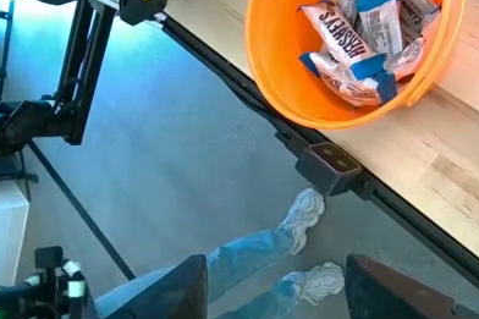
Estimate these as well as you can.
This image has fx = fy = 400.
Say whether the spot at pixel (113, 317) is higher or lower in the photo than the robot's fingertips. lower
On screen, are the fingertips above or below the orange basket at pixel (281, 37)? below
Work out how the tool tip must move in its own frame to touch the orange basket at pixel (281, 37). 1.9 centimetres right, 6.9 centimetres up, 26.2 centimetres forward
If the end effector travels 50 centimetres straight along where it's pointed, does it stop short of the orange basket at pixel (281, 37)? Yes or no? no
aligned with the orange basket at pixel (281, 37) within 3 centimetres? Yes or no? no
